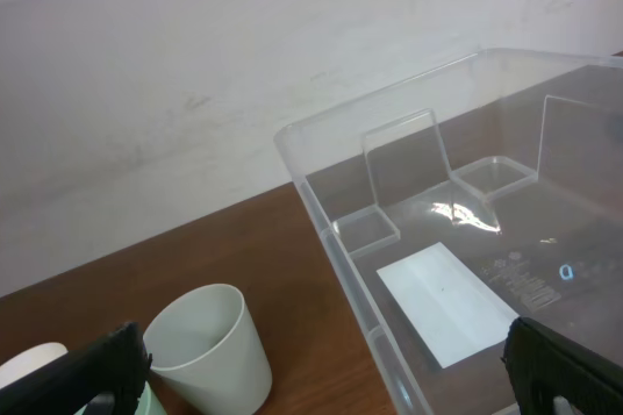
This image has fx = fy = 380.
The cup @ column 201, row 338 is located 25.0 cm from the end effector's fingertips.
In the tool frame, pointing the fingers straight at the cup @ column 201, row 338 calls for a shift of 10.5 cm to the left and 16.1 cm down.
